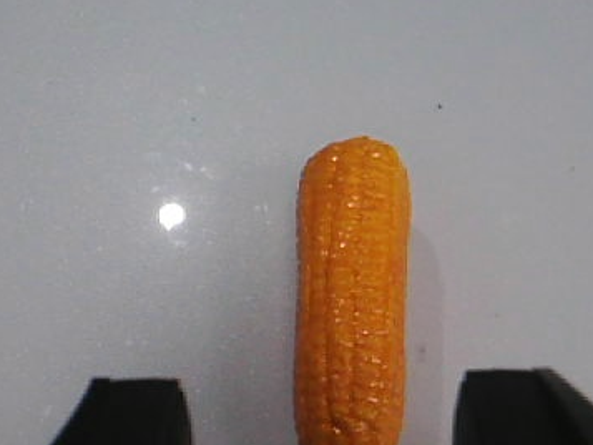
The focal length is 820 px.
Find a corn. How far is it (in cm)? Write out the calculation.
Position in the image: (354, 206)
Edge pixels: (297, 321), (402, 323)
Apparent span = √((402 - 297)² + (323 - 321)²) = 105 px
Actual span ≈ 3.6 cm
Depth = focal length × actual span / apparent span = 820 × 3.6 / 105 = 28.1 cm
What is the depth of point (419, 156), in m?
0.357
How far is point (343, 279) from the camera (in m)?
0.274
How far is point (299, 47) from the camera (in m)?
0.394
